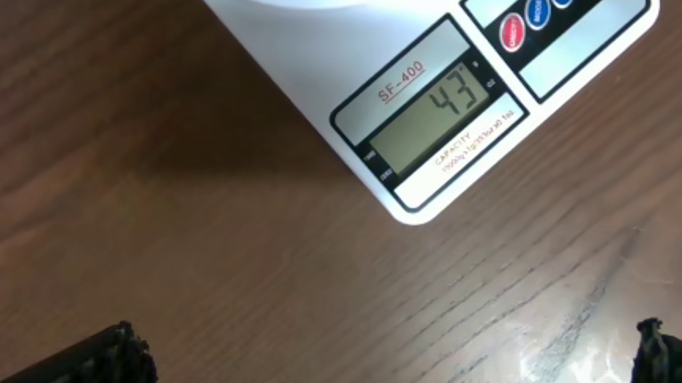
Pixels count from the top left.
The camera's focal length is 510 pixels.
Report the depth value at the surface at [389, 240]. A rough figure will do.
234 millimetres
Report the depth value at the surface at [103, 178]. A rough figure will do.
244 millimetres
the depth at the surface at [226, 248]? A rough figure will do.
240 millimetres
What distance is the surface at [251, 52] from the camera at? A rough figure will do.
213 millimetres
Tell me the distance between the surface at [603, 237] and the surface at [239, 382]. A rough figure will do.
180 millimetres
